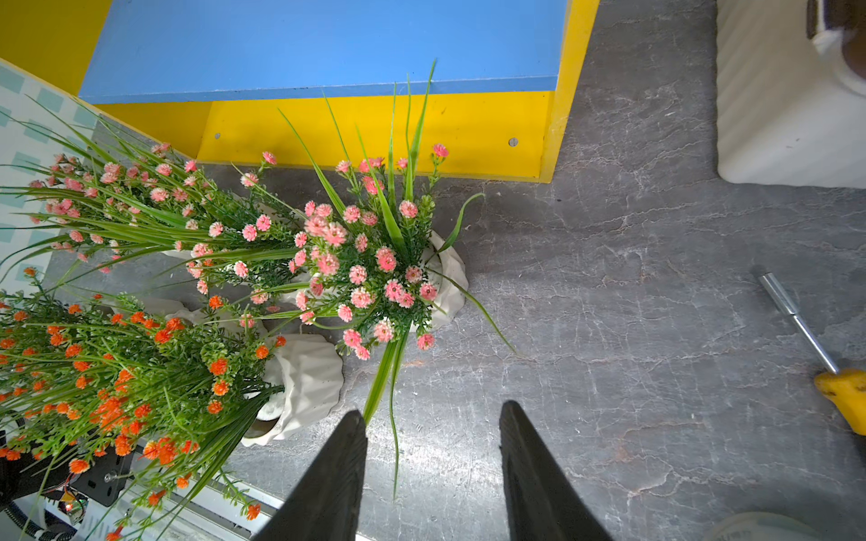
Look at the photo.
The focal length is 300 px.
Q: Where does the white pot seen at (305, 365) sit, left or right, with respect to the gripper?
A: Left.
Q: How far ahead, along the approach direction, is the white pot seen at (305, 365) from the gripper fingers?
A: 15.4 cm.
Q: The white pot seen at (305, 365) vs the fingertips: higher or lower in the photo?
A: Higher.
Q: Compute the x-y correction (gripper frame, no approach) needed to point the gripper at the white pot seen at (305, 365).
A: Left: 11.7 cm / down: 12.3 cm.
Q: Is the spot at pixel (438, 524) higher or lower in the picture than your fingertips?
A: Lower.
